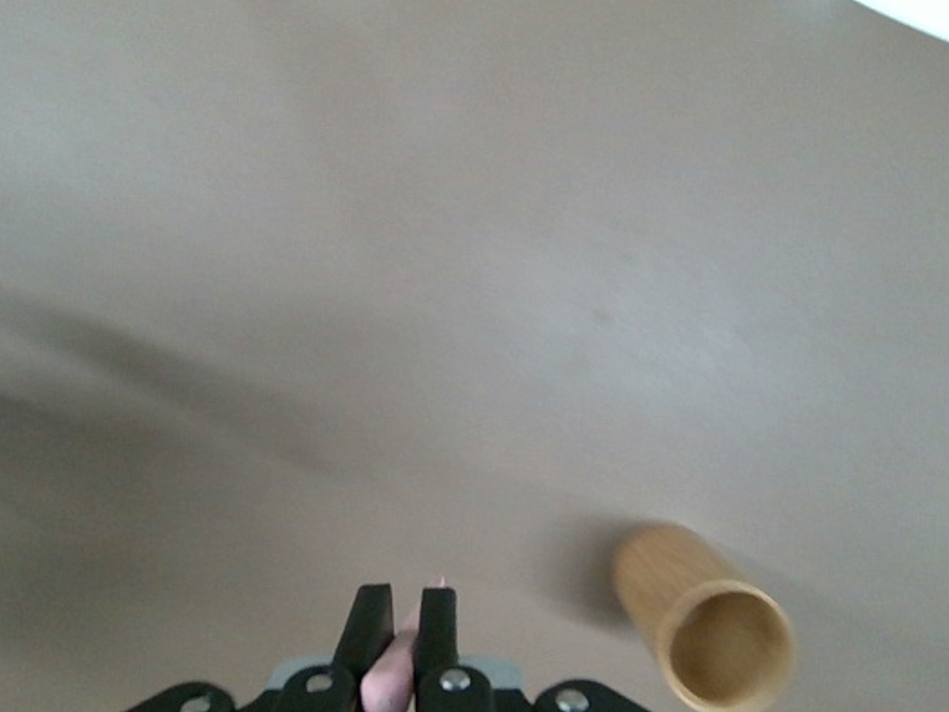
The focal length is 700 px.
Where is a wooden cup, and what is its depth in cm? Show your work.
Pixel: (720, 638)
Opposite edges: (621, 543), (776, 698)
Size in pixels = √((776 - 621)² + (698 - 543)²) = 219 px
True size ≈ 14.2 cm
Depth = focal length × true size / size in pixels = 700 × 14.2 / 219 = 45.4 cm
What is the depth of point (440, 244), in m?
0.51
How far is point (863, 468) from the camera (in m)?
0.52
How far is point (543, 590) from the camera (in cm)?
53.5
